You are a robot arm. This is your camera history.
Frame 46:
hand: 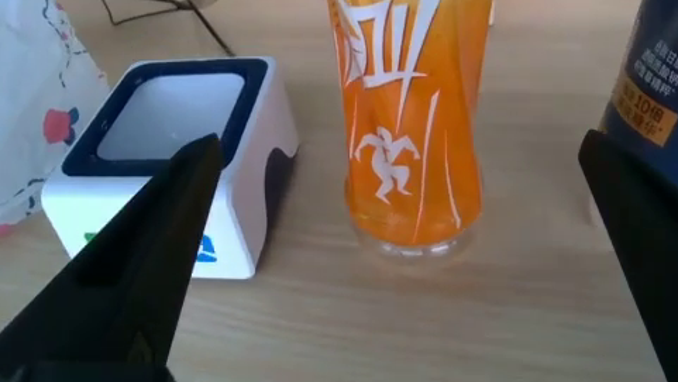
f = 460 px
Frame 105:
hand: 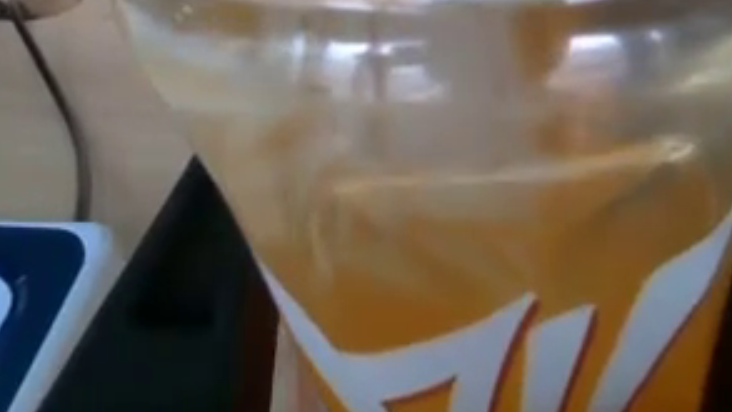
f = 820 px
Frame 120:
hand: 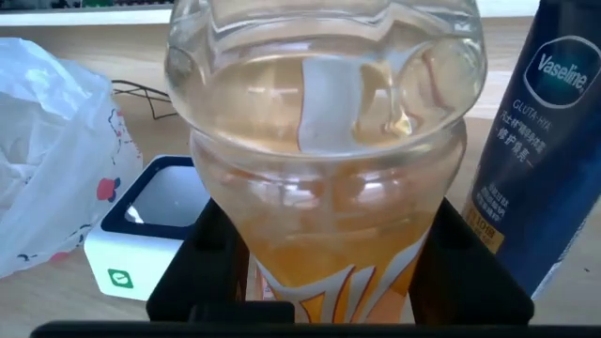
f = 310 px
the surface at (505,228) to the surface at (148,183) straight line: 10 inches
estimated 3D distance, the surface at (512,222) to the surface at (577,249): 6 inches
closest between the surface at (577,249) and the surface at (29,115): the surface at (577,249)
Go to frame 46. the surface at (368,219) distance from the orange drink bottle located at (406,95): 3 inches
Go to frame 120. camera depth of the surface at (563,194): 6 inches
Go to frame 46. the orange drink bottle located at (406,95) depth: 7 inches
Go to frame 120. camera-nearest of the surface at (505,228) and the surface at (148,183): the surface at (505,228)
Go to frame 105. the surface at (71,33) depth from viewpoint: 18 inches
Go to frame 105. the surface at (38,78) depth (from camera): 16 inches
